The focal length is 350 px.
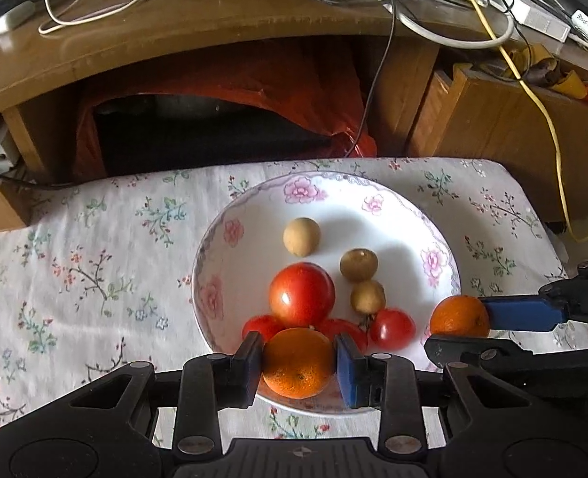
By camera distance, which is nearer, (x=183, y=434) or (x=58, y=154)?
(x=183, y=434)

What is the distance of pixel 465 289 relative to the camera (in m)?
0.257

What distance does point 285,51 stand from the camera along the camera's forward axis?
36.0cm

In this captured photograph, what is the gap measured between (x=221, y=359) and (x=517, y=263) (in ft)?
0.913

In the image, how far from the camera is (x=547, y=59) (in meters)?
0.263

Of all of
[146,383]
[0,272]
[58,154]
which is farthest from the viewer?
[58,154]

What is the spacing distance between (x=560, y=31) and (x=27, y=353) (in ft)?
2.433

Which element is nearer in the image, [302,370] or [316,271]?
[302,370]

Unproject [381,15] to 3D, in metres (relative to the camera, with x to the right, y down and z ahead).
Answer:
(0.071, -0.188, 0.244)

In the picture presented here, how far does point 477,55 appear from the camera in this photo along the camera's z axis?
0.889ft

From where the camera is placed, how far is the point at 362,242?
10.62 inches

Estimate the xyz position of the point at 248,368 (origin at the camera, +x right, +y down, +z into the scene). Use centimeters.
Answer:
(-1.5, 4.1, 10.7)

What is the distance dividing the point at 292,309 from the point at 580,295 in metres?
0.158

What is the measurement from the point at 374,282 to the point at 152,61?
319mm

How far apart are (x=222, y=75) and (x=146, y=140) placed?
0.111 m

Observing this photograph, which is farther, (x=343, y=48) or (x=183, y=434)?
(x=343, y=48)

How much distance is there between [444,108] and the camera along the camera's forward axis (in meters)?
0.305

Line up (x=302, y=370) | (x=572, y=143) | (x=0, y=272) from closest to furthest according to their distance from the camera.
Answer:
1. (x=302, y=370)
2. (x=0, y=272)
3. (x=572, y=143)

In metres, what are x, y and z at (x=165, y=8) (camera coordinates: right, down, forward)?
(-0.110, -0.198, 0.239)

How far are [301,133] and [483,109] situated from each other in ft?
0.646

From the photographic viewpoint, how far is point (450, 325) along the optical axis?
6.17 inches

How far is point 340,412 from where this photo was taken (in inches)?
6.97

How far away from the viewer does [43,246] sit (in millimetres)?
258
